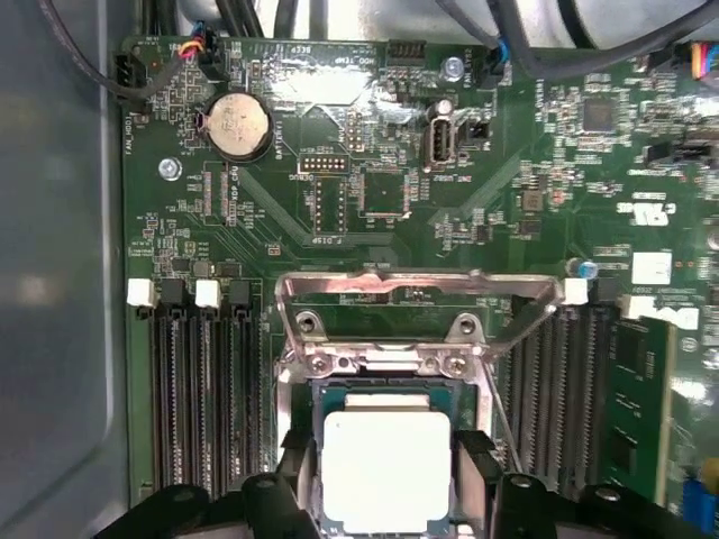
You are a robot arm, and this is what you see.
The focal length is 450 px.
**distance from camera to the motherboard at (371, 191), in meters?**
0.154m

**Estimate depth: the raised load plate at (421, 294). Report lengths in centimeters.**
15.7cm

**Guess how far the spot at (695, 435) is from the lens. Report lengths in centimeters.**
16.4cm

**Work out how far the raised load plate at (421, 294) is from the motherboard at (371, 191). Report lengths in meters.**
0.040m

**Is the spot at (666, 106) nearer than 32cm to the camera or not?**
yes

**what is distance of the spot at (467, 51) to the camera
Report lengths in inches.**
5.9in

